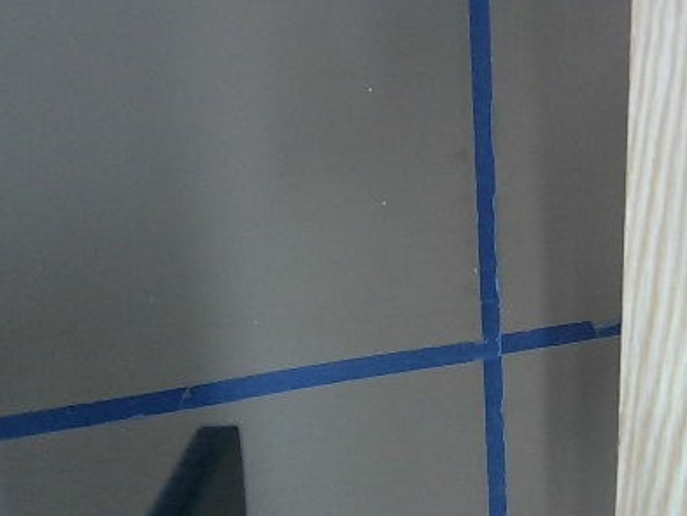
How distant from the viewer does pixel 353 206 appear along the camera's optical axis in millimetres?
354

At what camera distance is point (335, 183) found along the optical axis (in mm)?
351

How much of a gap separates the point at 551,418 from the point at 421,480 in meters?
0.070

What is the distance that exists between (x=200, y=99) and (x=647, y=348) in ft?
0.656

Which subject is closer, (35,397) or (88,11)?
(88,11)

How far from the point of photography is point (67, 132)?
324mm

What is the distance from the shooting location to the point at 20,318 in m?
0.333

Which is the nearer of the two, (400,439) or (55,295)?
(55,295)

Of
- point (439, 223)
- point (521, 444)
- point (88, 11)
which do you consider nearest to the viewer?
point (88, 11)

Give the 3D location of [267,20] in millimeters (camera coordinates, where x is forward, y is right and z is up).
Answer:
(333, -30, 95)

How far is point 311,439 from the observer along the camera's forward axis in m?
0.369

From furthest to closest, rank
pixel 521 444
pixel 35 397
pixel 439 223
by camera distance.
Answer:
pixel 521 444 > pixel 439 223 > pixel 35 397

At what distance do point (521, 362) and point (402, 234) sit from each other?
0.088 m

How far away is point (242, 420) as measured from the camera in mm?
360

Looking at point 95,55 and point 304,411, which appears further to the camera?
point 304,411

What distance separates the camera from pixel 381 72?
1.136 ft

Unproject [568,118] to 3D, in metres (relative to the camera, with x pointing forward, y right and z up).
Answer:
(0.369, 0.103, 0.064)

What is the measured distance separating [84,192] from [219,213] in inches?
2.03

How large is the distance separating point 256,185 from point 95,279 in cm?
7.3

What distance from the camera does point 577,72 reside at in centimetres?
36.5

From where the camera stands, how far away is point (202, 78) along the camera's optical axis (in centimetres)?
33.1

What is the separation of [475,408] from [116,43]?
8.75 inches

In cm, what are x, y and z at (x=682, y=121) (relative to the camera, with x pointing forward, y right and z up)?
(20.3, 8.7, 3.5)
